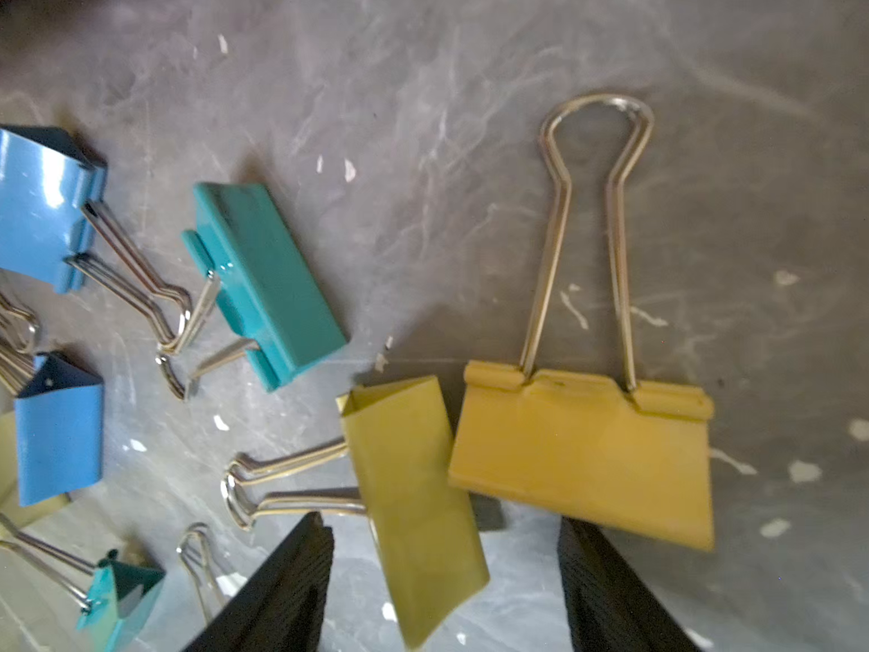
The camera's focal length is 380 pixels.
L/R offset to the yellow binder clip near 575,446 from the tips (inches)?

1.1 right

